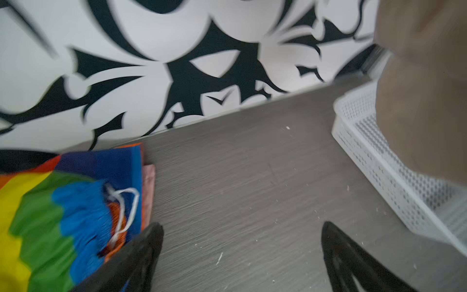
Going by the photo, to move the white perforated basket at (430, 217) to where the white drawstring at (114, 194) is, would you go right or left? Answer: left
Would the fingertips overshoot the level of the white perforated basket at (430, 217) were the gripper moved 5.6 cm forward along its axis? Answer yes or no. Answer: no
